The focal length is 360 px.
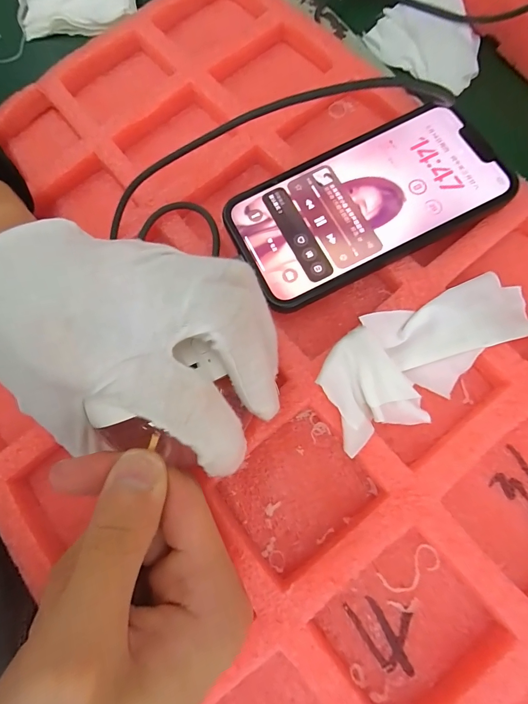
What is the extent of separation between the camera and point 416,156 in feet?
0.652

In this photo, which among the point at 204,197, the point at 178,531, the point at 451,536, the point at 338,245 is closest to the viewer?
the point at 178,531

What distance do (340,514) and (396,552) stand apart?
30 mm

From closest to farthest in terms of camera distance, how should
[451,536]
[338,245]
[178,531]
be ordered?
1. [178,531]
2. [451,536]
3. [338,245]

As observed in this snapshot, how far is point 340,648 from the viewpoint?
0.171 metres

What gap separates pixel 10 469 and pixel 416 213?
25.0 cm

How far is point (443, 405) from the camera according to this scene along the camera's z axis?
0.627 feet

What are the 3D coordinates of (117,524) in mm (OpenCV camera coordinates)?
(-47, 55, 117)

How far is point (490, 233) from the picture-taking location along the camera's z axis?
196 mm

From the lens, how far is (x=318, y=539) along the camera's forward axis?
18.0cm

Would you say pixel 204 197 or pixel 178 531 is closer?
pixel 178 531

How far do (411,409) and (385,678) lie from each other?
11.8 cm

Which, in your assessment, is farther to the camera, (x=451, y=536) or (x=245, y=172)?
(x=245, y=172)

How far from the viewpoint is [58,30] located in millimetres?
286

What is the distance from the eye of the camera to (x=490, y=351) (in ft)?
0.600

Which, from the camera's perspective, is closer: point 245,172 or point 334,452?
point 334,452

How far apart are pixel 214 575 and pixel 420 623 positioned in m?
0.110

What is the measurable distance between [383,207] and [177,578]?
193 mm

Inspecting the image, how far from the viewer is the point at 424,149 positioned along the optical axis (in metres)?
0.199

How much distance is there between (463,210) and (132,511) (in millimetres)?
206

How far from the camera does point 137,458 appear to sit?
12.7 centimetres

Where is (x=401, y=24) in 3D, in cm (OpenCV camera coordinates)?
(10.5, -25.1, 26.9)

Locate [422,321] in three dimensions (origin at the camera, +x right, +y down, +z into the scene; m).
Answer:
(0.081, -0.016, 0.187)
